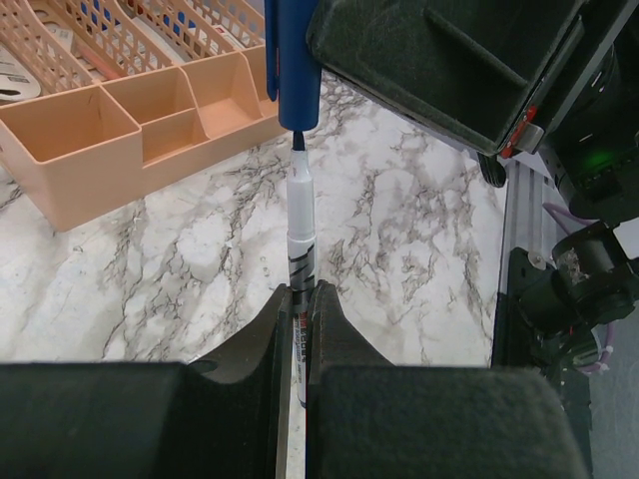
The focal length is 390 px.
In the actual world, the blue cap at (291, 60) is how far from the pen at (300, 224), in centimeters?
4.7 cm
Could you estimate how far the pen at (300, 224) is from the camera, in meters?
0.122 m
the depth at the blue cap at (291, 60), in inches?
3.7 in
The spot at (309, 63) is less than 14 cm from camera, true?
Yes
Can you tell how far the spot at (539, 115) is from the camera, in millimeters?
139 mm
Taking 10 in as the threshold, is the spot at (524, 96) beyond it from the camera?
No
